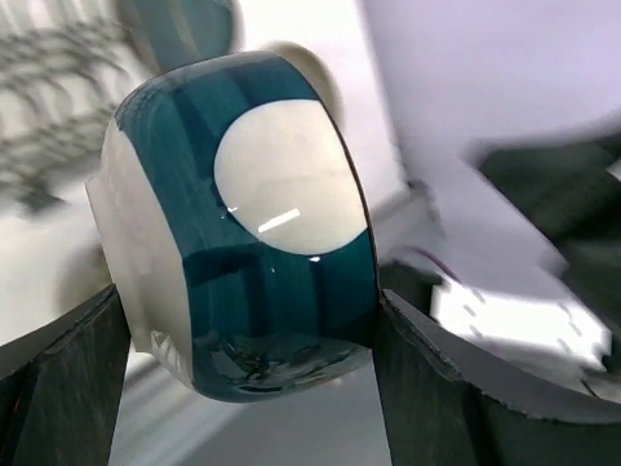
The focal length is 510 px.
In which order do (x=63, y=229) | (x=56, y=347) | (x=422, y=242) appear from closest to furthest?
(x=56, y=347)
(x=63, y=229)
(x=422, y=242)

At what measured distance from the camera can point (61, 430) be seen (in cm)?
9.3

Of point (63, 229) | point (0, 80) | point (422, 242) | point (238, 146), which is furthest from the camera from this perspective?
point (422, 242)

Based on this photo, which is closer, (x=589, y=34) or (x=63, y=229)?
(x=63, y=229)

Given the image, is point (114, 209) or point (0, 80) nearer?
point (114, 209)

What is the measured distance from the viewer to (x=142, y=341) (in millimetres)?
134

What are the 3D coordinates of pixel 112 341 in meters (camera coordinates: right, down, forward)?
(-0.050, 0.027, 0.124)

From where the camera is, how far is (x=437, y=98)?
744mm

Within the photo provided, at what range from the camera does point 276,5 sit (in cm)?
58.7

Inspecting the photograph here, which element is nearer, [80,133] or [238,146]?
[238,146]

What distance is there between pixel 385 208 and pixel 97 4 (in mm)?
461

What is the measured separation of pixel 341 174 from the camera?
127mm

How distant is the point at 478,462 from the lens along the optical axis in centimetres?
7.3

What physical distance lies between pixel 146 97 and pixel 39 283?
32.0 centimetres

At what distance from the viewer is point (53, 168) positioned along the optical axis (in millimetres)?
393

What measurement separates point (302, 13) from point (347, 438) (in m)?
0.540

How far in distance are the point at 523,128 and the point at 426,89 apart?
0.145 meters

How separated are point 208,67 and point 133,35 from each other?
1.181ft

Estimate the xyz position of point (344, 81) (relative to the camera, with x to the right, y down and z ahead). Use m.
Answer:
(0.043, -0.200, 0.675)

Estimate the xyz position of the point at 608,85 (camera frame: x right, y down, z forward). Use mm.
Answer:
(347, -172, 611)

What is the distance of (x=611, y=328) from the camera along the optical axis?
20.5cm

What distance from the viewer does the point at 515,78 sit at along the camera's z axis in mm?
669

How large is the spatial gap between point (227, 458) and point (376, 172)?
423 millimetres
